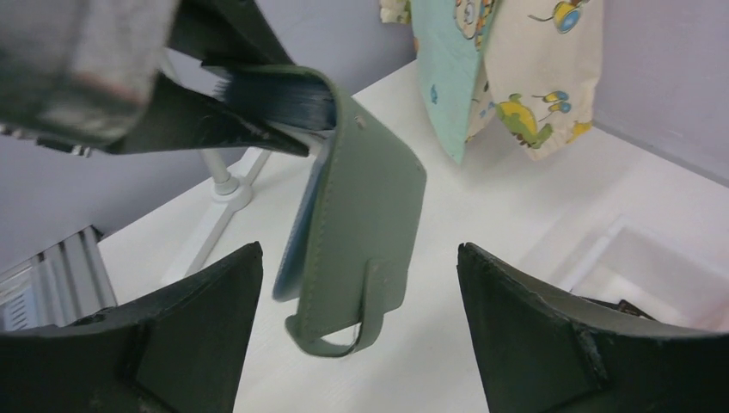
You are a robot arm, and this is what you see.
<question>The surface at (333, 234) to the surface at (229, 153), how far?</question>
<answer>~583 mm</answer>
<question>Measure how far the surface at (116, 216) and the surface at (681, 152) are from each other.</question>
<answer>~865 mm</answer>
<question>If I drew a straight line from the surface at (440, 383) to the surface at (627, 65), how long would it be?</question>
<answer>~505 mm</answer>
<question>distance from camera to the surface at (578, 168)?</question>
<answer>~530 mm</answer>
<question>Find the depth of the surface at (440, 383).</question>
<answer>~376 mm</answer>
<question>Report the depth value at the surface at (116, 216).</question>
<answer>~602 mm</answer>
